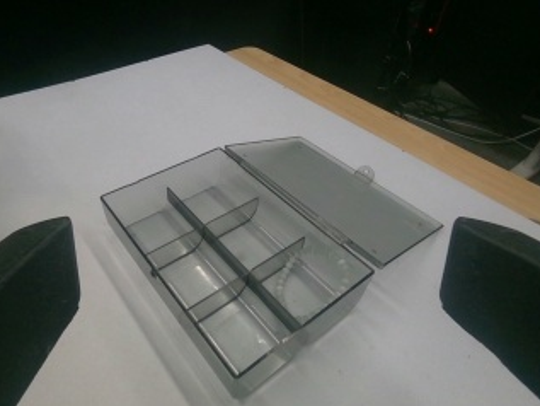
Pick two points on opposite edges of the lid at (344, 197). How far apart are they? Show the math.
True span: about 18.6 cm
Edges: (270, 140), (409, 248)
Span in the image = sqrt((409 - 270)^2 + (248 - 140)^2) = 176 px
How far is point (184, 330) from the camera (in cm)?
26.1
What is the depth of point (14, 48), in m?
0.66
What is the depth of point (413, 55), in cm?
177.1
